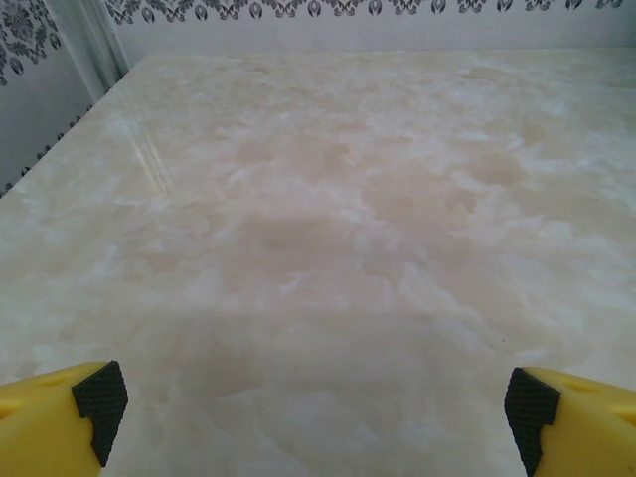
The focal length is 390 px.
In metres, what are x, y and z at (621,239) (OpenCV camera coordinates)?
(0.172, -0.001, 0.214)

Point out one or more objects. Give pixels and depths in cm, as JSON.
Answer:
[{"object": "bare marble table", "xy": [327, 199], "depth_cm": 25.5}]

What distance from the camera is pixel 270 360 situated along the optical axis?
181mm

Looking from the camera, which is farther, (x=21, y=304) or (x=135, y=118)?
(x=135, y=118)

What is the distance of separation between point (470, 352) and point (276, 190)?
155 mm

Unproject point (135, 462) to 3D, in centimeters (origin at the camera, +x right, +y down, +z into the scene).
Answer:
(-7.1, 8.9, 15.6)

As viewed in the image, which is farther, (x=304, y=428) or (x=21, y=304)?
(x=21, y=304)

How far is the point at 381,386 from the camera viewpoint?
0.170 meters

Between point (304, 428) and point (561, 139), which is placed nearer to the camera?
point (304, 428)

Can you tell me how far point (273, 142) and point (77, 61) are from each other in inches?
10.89

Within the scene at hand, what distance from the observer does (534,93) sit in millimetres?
325

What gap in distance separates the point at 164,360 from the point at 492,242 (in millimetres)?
184

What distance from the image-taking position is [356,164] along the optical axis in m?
0.277

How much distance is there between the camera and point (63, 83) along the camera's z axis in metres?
0.403

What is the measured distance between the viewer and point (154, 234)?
245 millimetres

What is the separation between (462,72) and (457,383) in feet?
0.991

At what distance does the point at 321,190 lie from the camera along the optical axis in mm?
261

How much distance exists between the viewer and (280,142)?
30.3 cm
